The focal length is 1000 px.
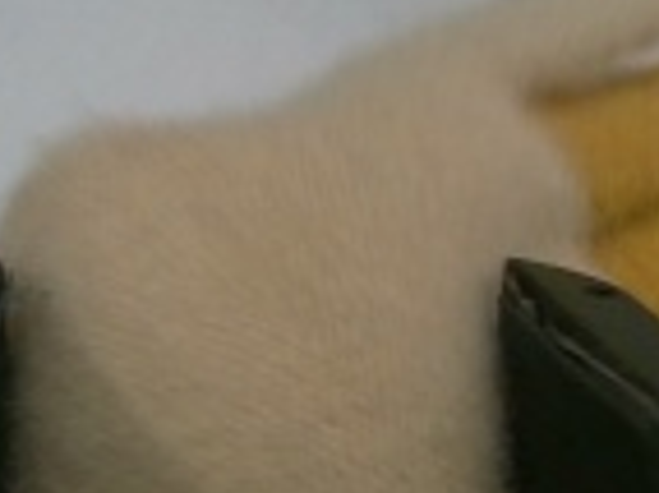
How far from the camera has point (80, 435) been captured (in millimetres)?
96

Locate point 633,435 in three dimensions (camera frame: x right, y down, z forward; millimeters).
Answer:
(22, 14, 79)

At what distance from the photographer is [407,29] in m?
0.176

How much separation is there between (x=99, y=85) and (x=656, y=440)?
0.123 metres

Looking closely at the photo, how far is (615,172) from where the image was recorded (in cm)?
13.9

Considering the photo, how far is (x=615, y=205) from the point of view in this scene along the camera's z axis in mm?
138

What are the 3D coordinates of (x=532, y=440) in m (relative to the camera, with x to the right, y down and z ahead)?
(0.019, 0.018, 0.098)

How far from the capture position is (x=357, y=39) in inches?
6.96

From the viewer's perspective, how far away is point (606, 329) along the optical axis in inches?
3.61

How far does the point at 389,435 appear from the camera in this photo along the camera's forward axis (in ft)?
0.327

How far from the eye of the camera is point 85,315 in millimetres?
103

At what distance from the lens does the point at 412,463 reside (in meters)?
0.099

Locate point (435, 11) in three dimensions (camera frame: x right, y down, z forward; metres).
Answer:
(0.017, -0.040, 0.180)
